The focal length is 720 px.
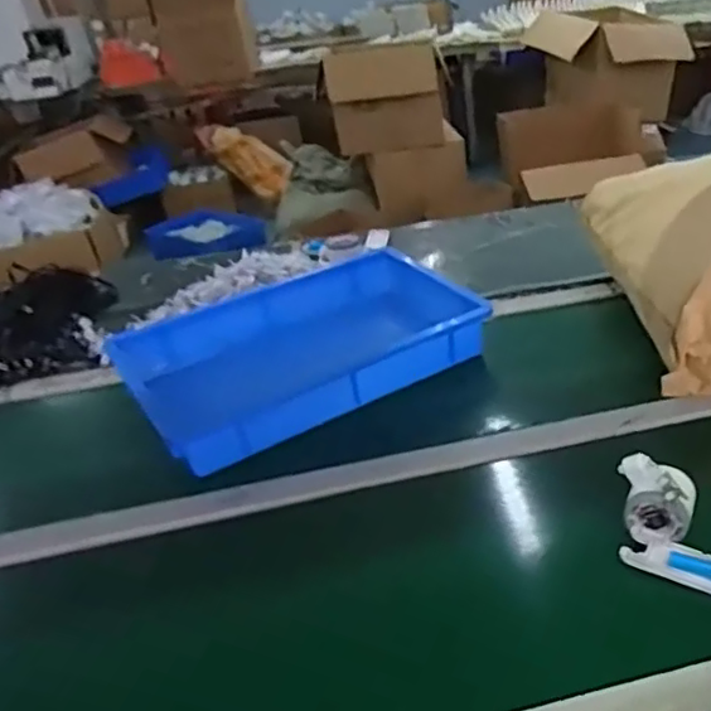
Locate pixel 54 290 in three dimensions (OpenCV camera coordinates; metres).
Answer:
(-0.472, -0.102, 1.354)

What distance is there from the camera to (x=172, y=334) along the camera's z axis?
1.06 metres

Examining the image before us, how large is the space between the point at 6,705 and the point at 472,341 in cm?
64.9

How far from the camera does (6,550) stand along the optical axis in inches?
31.60

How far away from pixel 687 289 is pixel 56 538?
2.396ft

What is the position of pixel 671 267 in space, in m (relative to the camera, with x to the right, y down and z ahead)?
(0.378, -0.105, 0.797)

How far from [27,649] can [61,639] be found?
31 mm

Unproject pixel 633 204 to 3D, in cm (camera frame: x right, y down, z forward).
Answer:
(39.1, -20.8, 94.7)

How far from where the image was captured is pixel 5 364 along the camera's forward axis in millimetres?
1144

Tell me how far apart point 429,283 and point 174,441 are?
1.423 feet

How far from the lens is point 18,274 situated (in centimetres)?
136.3

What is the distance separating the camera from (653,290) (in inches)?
32.42

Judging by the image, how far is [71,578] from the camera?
0.80m

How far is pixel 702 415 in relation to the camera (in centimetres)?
74.4

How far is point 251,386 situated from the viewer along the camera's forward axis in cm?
105.0

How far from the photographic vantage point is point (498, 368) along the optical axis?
1071 mm
